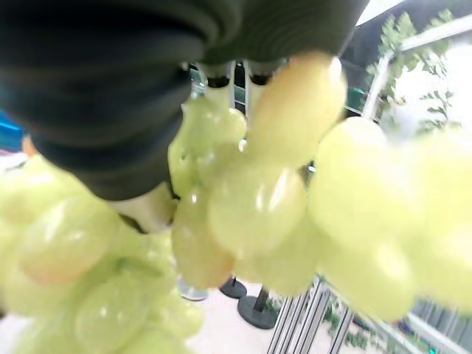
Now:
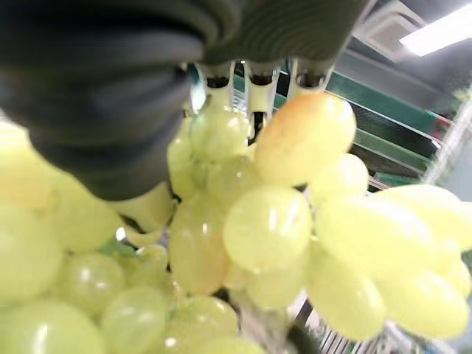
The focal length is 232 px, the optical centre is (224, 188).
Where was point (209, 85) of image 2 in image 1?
on the gripper
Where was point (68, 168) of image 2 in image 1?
on the gripper
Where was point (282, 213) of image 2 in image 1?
moved
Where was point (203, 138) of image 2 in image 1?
moved
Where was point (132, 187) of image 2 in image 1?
on the gripper
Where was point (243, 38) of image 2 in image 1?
on the gripper
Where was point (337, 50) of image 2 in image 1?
on the gripper
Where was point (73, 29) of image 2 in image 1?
on the gripper
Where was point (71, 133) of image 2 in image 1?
on the gripper
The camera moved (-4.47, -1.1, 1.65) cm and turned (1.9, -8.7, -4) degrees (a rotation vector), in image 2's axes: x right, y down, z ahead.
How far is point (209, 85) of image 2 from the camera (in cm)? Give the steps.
Same point in image 1: it moves with the camera, so can't triangulate
Depth by eye ≈ 11.7 cm
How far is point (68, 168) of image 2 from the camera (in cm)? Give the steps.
Same point in image 1: it moves with the camera, so can't triangulate
Depth by eye ≈ 6.0 cm
